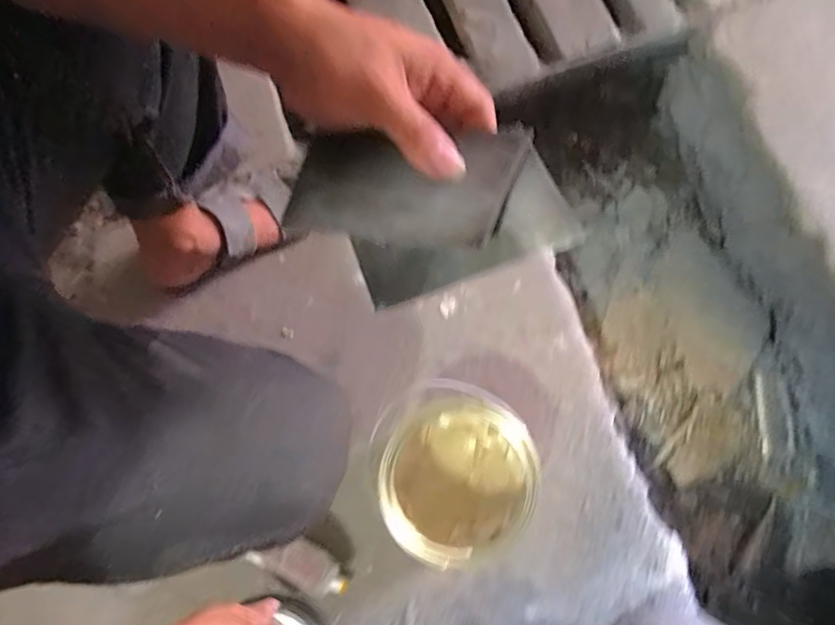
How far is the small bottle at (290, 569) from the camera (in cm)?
65.0
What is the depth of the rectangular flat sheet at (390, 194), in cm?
30.6
